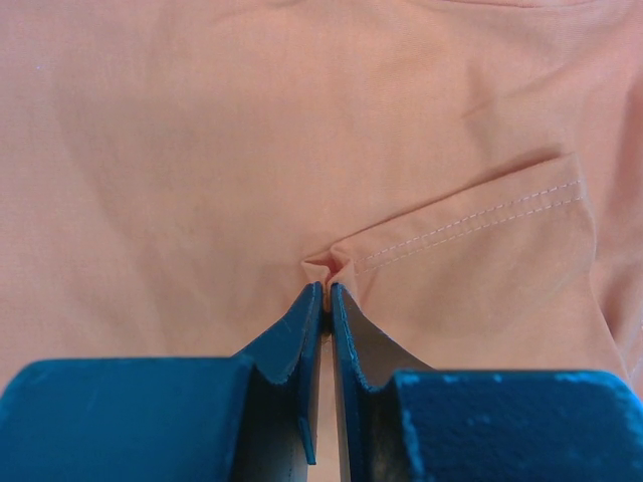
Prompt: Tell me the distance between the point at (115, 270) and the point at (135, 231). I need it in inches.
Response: About 0.8 inches.

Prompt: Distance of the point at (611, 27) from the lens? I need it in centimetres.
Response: About 16.0 centimetres.

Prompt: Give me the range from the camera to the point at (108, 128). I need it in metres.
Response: About 0.150 metres.

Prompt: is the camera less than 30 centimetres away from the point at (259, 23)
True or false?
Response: True.

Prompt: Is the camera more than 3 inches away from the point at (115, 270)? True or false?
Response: True.

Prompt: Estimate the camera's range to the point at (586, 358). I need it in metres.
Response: About 0.198 metres.

